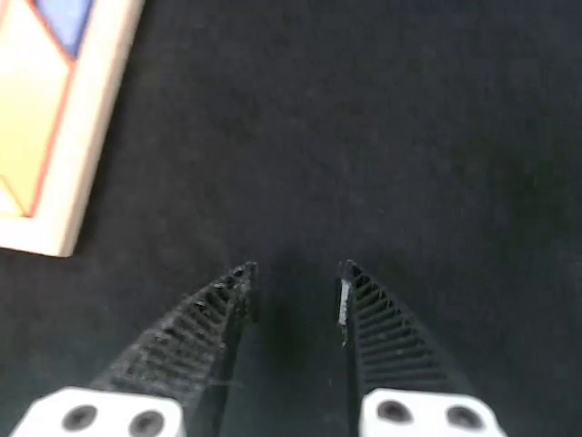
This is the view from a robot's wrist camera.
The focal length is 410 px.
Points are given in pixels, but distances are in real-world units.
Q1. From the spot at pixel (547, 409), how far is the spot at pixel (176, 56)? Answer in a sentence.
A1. Going straight from the spot at pixel (547, 409) to the spot at pixel (176, 56) covers 188 millimeters.

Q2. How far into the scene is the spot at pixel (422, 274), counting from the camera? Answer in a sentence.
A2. The spot at pixel (422, 274) lies at roughly 153 millimeters from the camera.

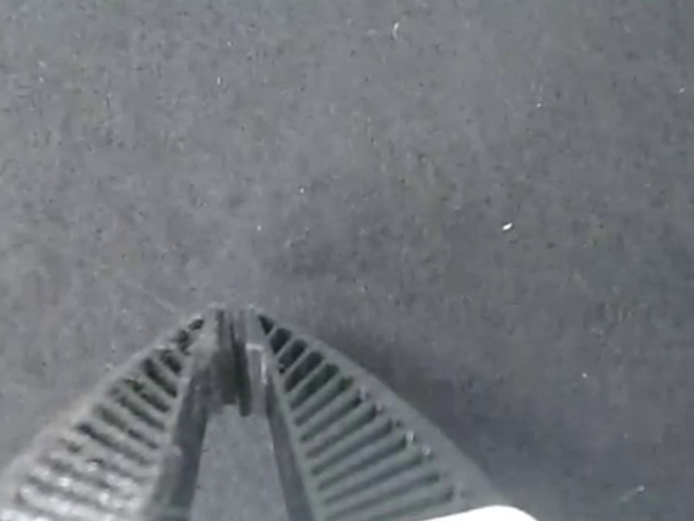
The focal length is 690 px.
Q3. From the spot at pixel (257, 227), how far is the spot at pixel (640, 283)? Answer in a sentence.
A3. Going straight from the spot at pixel (257, 227) to the spot at pixel (640, 283) covers 76 millimeters.

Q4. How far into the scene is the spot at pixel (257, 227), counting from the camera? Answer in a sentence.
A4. The spot at pixel (257, 227) lies at roughly 142 millimeters from the camera.

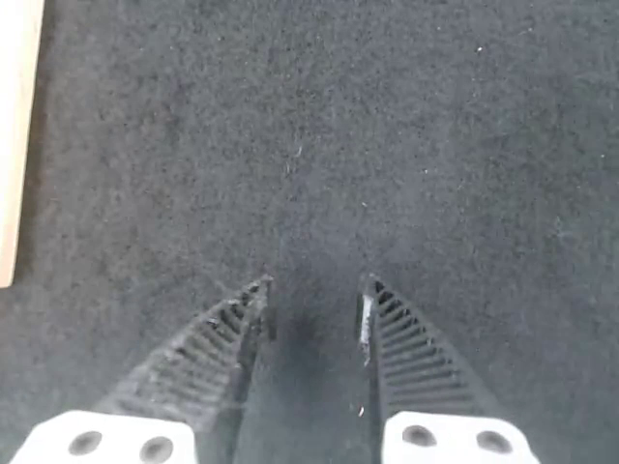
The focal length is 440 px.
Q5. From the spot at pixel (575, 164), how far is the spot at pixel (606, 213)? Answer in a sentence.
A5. Going straight from the spot at pixel (575, 164) to the spot at pixel (606, 213) covers 21 millimeters.

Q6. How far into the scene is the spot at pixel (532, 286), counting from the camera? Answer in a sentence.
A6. The spot at pixel (532, 286) lies at roughly 156 millimeters from the camera.

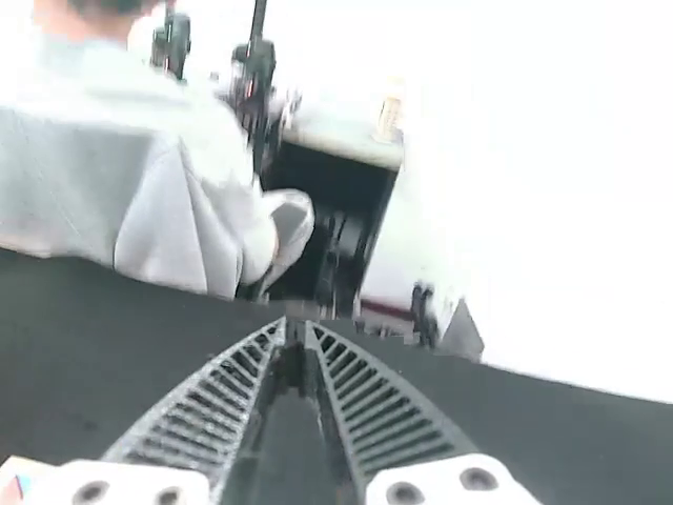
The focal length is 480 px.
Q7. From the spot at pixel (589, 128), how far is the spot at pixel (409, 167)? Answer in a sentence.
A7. Going straight from the spot at pixel (589, 128) to the spot at pixel (409, 167) covers 610 millimeters.

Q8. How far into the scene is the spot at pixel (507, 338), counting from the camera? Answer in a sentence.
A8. The spot at pixel (507, 338) lies at roughly 1719 millimeters from the camera.

